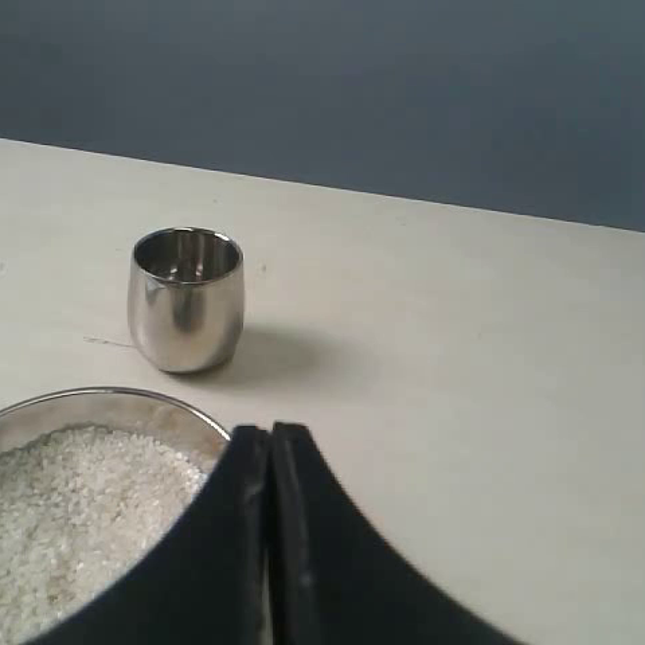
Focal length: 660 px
Prompt: To centre the bowl @ (156, 415) in a zoomed-in view, which direction should the view window pan, right or left?
Response: left

Prompt: If the bowl @ (156, 415) were nudged away from the picture's centre line, which way would it travel, right or left?
Response: left

Prompt: Does the cup @ (186, 289) fall inside the left half of the frame?
Response: yes

Prompt: If I flick the cup @ (186, 289) sideways toward whichever left-or-right border of the image is closest, does it go right or left?
Response: left

